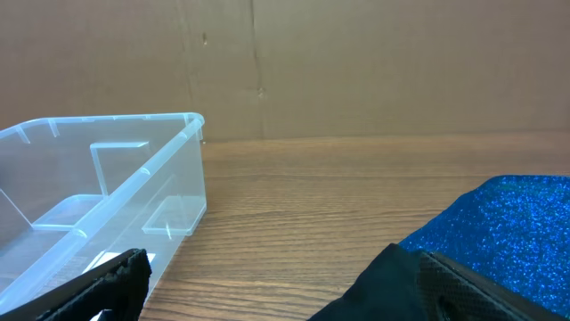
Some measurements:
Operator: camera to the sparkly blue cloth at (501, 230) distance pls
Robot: 0.276 m.
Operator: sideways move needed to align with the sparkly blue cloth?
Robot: 0.211 m right.
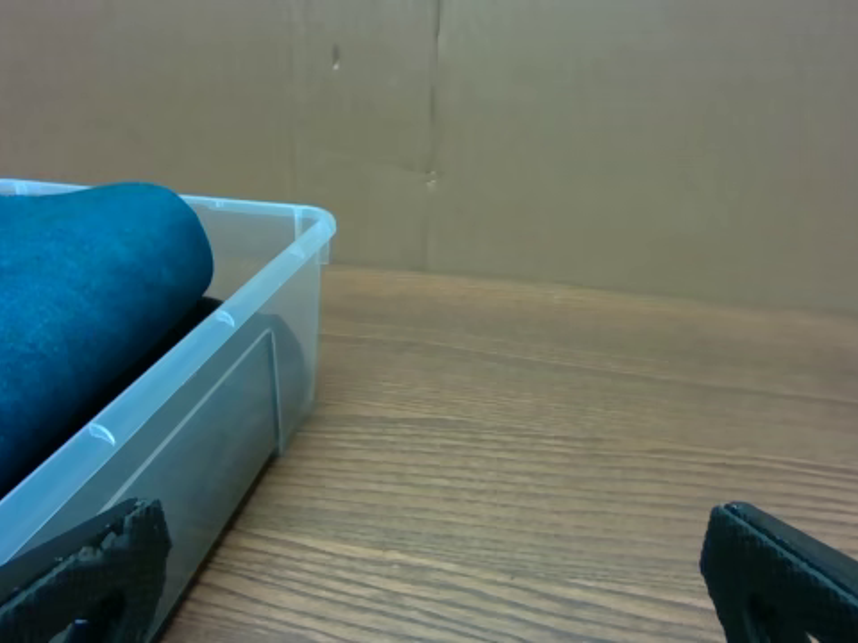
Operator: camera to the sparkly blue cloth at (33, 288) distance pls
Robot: 0.251 m.
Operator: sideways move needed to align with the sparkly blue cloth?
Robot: 0.177 m left.
